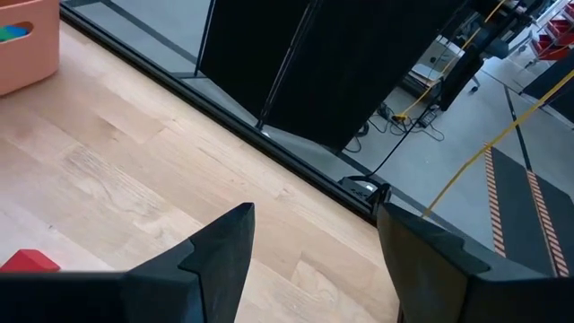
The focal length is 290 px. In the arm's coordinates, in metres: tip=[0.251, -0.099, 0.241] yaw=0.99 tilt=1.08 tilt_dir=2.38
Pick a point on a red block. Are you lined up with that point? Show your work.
Red block: pixel (21, 261)
Where the gripper would land if lowered vertically: below the picture
Gap right in the picture ≈ -0.183 m
Gap up in the picture ≈ 0.039 m
Picture right, in the arm's axes = (cos(yaw), sin(yaw)) = (cos(0.99), sin(0.99)) = (0.549, 0.836)
Picture up, in the arm's axes = (-sin(yaw), cos(yaw)) = (-0.836, 0.549)
Move = gap right × picture right + gap up × picture up = -0.183 × (0.549, 0.836) + 0.039 × (-0.836, 0.549) = (-0.133, -0.132) m
Target = tip + move = (0.251, -0.099) + (-0.133, -0.132) = (0.118, -0.231) m
Distance to move = √((-0.133)² + (-0.132)²) = 0.187 m
Lined up (within 0.02 m)? 0.187 ≥ 0.02, so no
